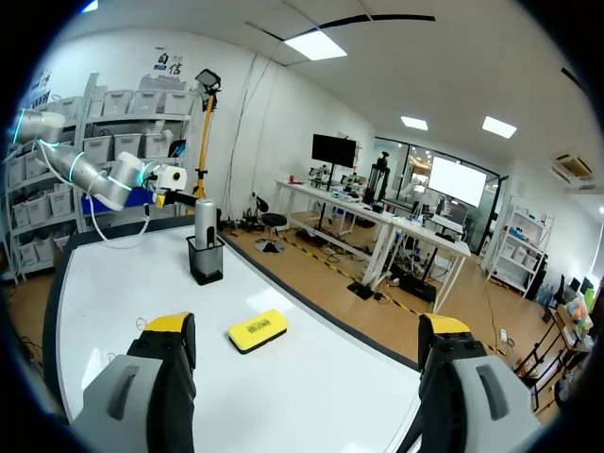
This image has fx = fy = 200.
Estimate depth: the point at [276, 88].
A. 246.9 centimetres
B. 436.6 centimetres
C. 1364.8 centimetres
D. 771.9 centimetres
A
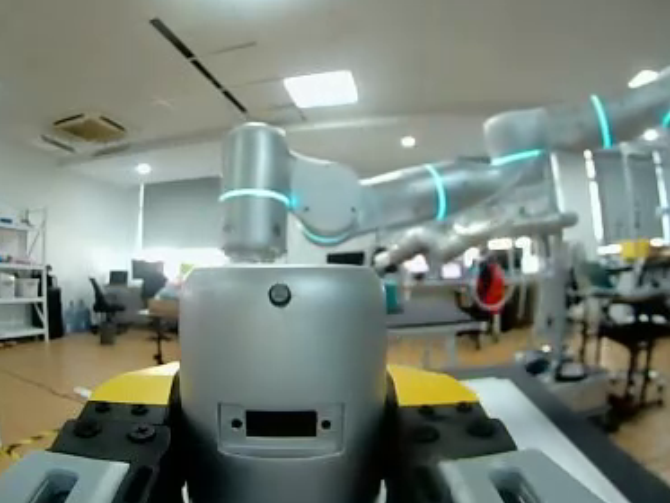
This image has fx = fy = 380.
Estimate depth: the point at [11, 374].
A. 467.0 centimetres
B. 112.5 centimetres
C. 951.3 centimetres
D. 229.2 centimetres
D
